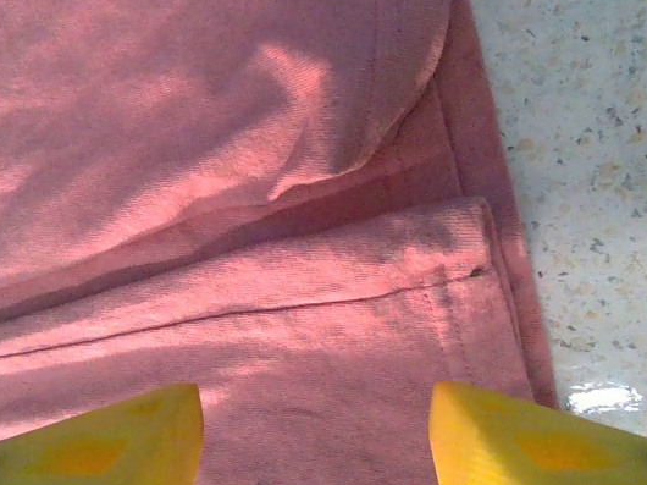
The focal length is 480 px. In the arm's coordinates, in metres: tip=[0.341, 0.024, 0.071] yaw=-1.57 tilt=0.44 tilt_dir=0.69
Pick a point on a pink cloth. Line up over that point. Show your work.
Pink cloth: pixel (210, 158)
Where the gripper would land: (366, 321)
Offset right in the picture ≈ -0.046 m
Offset up in the picture ≈ 0.050 m
Picture right, in the arm's axes = (cos(yaw), sin(yaw)) = (cos(-1.57), sin(-1.57)) = (0.001, -1.000)
Picture up, in the arm's axes = (-sin(yaw), cos(yaw)) = (1.000, 0.001)
Move = offset right × picture right + offset up × picture up = -0.046 × (0.001, -1.000) + 0.050 × (1.000, 0.001) = (0.050, 0.046) m
Goal = tip + move = (0.341, 0.024) + (0.050, 0.046) = (0.391, 0.070) m
Length of the move = √(0.050² + 0.046²) = 0.068 m
Lined up to begin with (within 0.02 m)? 0.068 ≥ 0.02, so no
